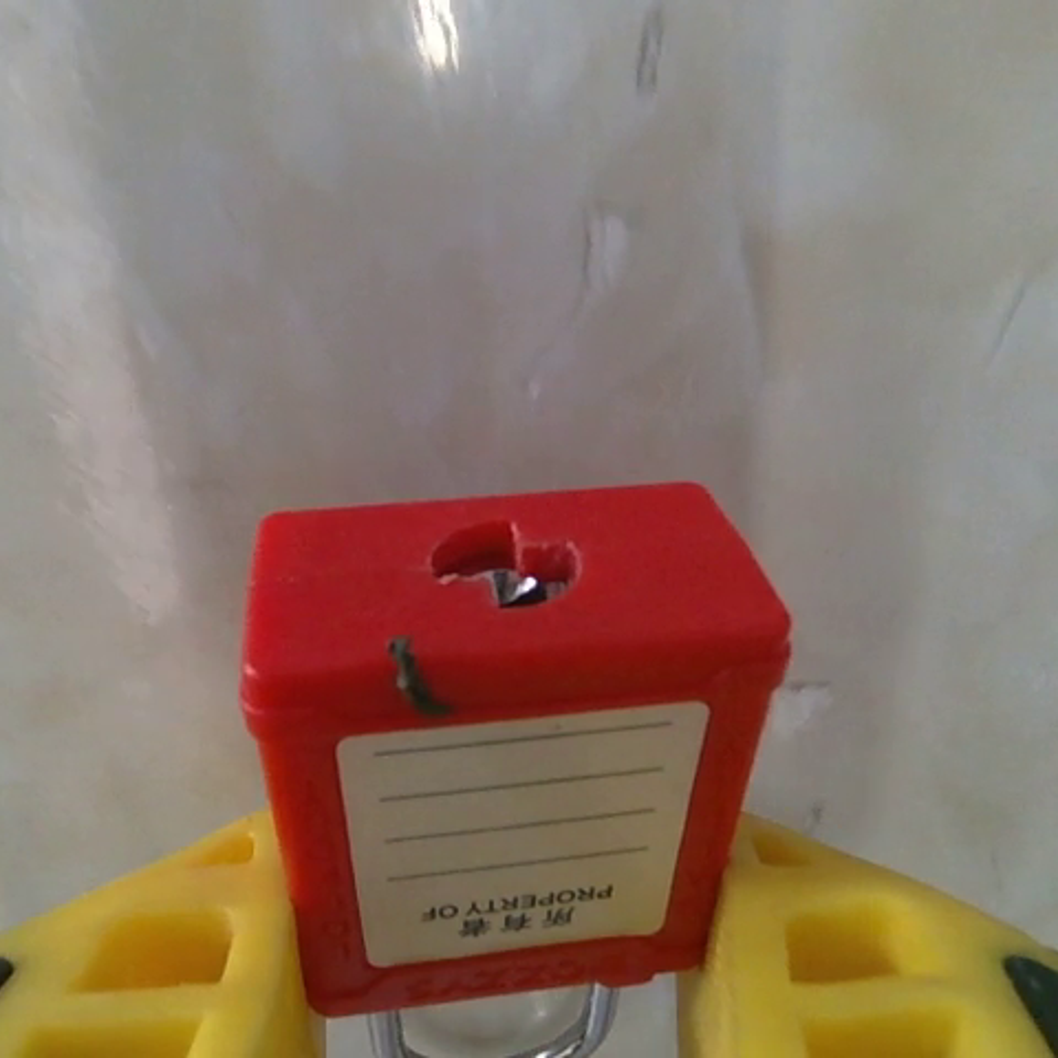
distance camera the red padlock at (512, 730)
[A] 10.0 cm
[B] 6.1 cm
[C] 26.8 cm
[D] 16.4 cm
[B]
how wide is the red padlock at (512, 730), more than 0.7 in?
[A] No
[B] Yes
[B]
